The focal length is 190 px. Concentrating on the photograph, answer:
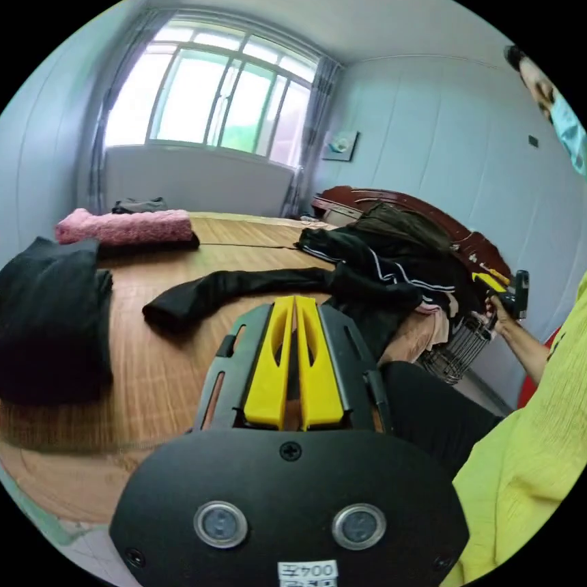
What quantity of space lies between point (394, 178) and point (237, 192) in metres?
1.984

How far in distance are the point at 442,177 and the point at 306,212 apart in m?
1.999

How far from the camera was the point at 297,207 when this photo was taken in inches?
115.16

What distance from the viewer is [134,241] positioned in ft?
1.866

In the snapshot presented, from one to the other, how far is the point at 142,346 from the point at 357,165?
2809 millimetres

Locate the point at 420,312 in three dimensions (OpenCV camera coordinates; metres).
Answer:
(0.583, 0.084, 0.773)

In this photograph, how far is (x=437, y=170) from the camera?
1379 mm

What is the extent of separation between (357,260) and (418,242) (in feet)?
1.162

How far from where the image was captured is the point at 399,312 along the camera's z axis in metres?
0.650

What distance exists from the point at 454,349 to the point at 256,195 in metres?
2.958

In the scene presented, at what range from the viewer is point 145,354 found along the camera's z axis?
0.286m

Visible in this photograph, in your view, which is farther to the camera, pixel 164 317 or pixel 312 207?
pixel 312 207

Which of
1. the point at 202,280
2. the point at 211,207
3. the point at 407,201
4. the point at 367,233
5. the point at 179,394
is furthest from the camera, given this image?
the point at 211,207

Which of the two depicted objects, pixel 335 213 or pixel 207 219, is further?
pixel 335 213

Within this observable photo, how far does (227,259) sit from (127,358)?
555 millimetres

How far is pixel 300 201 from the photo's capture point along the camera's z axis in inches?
116.65

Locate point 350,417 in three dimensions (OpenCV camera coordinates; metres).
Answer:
(0.021, 0.044, 0.059)

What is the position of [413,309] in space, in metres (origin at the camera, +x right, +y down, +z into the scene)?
(0.506, 0.063, 0.721)

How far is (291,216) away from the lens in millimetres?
2897

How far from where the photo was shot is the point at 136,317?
35.5 centimetres

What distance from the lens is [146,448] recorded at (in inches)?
6.13

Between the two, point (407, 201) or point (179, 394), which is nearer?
point (179, 394)

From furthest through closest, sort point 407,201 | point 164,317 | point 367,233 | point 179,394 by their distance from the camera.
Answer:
1. point 407,201
2. point 367,233
3. point 164,317
4. point 179,394
